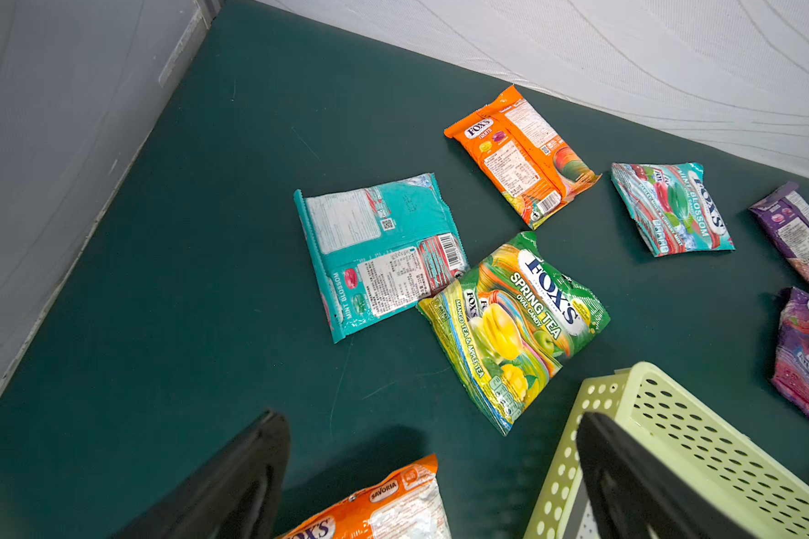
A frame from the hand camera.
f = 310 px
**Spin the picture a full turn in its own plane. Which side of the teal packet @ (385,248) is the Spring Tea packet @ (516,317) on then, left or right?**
Right.

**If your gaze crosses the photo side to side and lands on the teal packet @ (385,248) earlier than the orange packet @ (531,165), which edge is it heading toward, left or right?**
Right.

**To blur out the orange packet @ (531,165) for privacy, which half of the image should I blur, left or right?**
Right.

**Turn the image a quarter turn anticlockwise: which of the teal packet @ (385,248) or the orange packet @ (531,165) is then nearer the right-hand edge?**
The teal packet.

